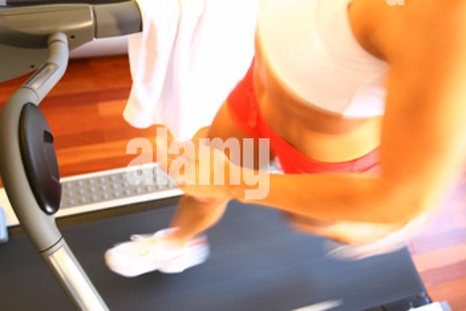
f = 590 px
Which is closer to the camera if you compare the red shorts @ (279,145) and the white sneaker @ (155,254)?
The red shorts

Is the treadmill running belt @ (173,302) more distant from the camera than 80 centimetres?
Yes

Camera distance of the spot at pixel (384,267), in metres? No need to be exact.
1.50 metres

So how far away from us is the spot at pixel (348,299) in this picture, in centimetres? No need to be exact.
145 centimetres

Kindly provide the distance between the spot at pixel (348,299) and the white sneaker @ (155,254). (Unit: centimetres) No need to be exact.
49 centimetres

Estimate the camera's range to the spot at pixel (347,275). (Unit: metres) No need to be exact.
1.48 metres

